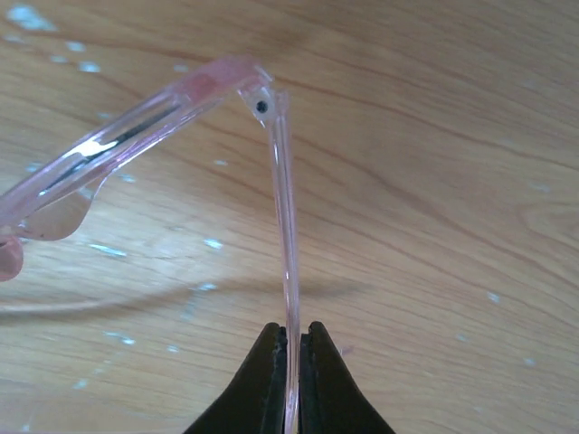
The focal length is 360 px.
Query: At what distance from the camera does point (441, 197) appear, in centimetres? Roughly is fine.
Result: Looks like 12 centimetres.
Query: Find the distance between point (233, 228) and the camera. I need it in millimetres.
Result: I'd say 119 millimetres.
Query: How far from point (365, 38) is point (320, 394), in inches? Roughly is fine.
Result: I get 4 inches.
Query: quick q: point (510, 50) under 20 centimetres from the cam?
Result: yes
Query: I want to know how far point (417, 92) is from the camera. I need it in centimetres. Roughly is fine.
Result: About 11 centimetres.
